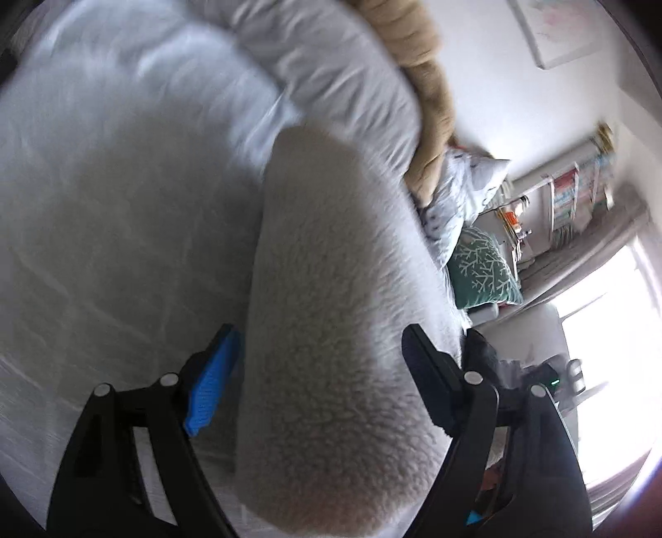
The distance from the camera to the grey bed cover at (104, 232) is 5.3 inches.
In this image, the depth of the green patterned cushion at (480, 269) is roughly 32.6 inches.
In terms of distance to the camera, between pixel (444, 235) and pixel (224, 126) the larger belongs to pixel (444, 235).
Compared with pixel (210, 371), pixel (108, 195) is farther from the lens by 2.6 inches.
